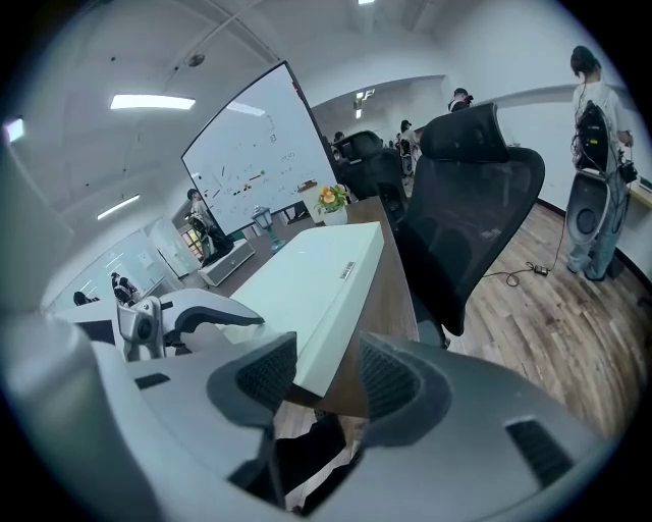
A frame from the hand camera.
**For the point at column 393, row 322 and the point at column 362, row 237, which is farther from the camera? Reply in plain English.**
The farther one is the point at column 362, row 237.

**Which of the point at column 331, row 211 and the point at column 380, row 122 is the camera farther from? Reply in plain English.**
the point at column 380, row 122

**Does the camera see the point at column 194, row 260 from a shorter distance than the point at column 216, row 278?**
nope

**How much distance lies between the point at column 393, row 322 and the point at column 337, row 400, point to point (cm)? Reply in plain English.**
Looks like 11.6 cm.

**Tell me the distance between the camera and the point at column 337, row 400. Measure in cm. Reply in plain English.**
Looks like 13.0 cm.

